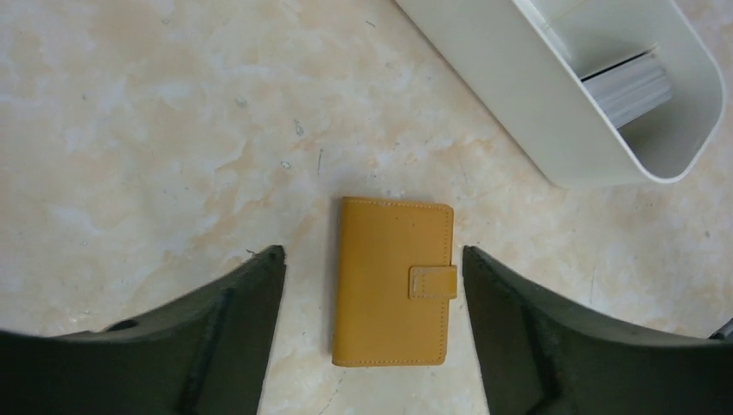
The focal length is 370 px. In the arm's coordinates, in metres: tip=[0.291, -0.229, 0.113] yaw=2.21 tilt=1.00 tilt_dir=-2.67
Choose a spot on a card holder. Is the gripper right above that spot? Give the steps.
Card holder: at (394, 281)
Spot straight below the gripper: (336, 253)
Error right in the picture ≈ 0.035 m
Error up in the picture ≈ -0.018 m
Picture right, in the arm's axes = (cos(yaw), sin(yaw)) = (cos(2.21), sin(2.21)) = (-0.597, 0.803)
Picture up, in the arm's axes = (-sin(yaw), cos(yaw)) = (-0.803, -0.597)
Move = error right × picture right + error up × picture up = 0.035 × (-0.597, 0.803) + (-0.018) × (-0.803, -0.597) = (-0.006, 0.039) m
Goal = tip + move = (0.291, -0.229) + (-0.006, 0.039) = (0.285, -0.190) m
Distance to move = √((-0.006)² + 0.039²) = 0.039 m
Lined up (within 0.02 m)? 0.039 ≥ 0.02, so no
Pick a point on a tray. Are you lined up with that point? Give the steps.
Tray: at (502, 77)
Spot straight below the gripper: (336, 253)
Error right in the picture ≈ 0.103 m
Error up in the picture ≈ 0.114 m
Picture right, in the arm's axes = (cos(yaw), sin(yaw)) = (cos(2.21), sin(2.21)) = (-0.597, 0.803)
Picture up, in the arm's axes = (-sin(yaw), cos(yaw)) = (-0.803, -0.597)
Move = error right × picture right + error up × picture up = 0.103 × (-0.597, 0.803) + 0.114 × (-0.803, -0.597) = (-0.153, 0.015) m
Goal = tip + move = (0.291, -0.229) + (-0.153, 0.015) = (0.138, -0.214) m
Distance to move = √((-0.153)² + 0.015²) = 0.154 m
Lined up (within 0.02 m)? 0.154 ≥ 0.02, so no
